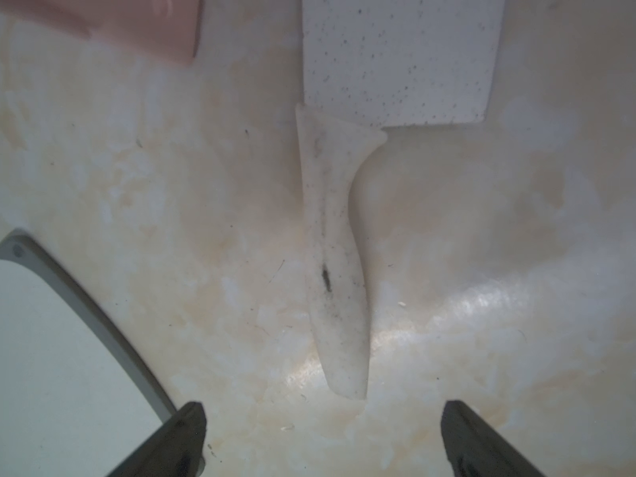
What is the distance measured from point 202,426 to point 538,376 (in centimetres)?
14.6

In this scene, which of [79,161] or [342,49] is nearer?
[342,49]

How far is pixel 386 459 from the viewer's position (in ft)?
0.52

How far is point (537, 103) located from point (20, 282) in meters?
0.31

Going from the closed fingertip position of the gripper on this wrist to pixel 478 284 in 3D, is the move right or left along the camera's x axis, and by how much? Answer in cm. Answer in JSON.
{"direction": "right", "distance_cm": 6.9}

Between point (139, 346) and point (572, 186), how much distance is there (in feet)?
0.81

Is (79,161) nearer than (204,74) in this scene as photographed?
No

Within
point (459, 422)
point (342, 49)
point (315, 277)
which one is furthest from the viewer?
point (315, 277)

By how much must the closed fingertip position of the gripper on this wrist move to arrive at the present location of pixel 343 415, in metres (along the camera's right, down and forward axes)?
(0.013, 0.046, 0.063)

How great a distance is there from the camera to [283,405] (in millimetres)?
166

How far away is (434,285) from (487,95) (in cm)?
7.3

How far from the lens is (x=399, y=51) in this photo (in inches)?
3.92

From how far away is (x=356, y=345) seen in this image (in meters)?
0.14

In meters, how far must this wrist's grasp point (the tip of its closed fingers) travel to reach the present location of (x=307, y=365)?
0.06

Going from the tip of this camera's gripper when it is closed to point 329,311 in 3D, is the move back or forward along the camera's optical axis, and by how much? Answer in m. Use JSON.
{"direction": "forward", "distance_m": 0.038}

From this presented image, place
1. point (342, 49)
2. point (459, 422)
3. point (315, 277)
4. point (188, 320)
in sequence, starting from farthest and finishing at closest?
point (188, 320) > point (315, 277) > point (342, 49) > point (459, 422)

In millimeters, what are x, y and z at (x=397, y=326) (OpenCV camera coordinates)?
(40, 41, 132)

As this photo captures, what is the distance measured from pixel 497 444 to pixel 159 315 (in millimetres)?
178

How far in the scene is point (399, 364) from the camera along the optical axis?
13.8cm

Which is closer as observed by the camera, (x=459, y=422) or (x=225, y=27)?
(x=459, y=422)

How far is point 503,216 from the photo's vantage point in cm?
10.7

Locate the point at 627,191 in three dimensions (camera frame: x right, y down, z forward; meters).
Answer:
(0.112, -0.016, 0.095)

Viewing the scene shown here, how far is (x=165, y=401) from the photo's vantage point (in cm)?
19.0

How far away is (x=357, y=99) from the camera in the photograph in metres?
0.11

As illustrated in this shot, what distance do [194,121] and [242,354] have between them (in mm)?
122

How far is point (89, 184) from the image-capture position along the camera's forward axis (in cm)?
15.1

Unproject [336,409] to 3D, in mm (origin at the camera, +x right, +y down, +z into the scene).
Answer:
(11, 95, 157)
